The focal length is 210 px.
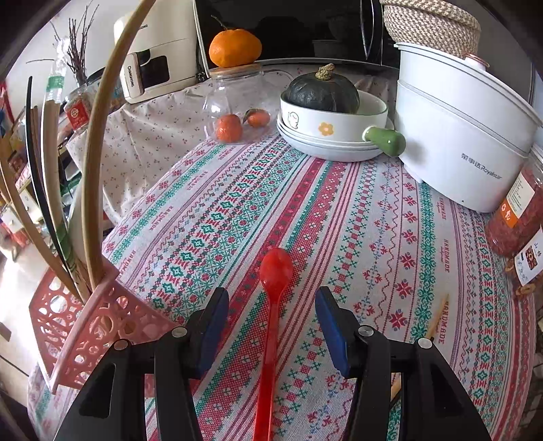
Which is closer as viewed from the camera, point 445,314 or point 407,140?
point 445,314

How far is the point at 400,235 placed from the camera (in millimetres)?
177

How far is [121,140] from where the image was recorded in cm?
41.5

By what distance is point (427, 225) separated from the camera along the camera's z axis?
18.1 centimetres

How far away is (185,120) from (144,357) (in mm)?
515

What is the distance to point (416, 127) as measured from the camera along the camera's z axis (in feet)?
0.582

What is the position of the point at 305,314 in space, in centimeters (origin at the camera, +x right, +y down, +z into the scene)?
(2.4, 5.6, 14.7)

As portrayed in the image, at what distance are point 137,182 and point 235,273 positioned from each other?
0.524m

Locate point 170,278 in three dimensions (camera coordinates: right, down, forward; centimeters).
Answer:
(-9.5, 3.7, 17.5)

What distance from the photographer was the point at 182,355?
6.5cm

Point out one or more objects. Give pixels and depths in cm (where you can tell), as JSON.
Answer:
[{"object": "dark squash", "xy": [322, 93], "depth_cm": 19.9}, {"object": "white cooker", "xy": [465, 136]}, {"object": "basket", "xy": [85, 326]}, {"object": "patterned tablecloth", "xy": [356, 237], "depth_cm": 18.1}, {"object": "red plastic spoon", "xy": [273, 305], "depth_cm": 15.1}, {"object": "loose wooden chopstick", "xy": [438, 315], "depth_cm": 12.6}]

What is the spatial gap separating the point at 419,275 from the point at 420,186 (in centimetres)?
13.7

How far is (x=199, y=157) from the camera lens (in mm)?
293

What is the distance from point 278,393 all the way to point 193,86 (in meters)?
0.558

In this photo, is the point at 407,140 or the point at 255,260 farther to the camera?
the point at 407,140

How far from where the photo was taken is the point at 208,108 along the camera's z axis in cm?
27.1

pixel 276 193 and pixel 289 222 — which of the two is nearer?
pixel 289 222

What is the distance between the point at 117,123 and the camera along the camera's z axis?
1.246 feet
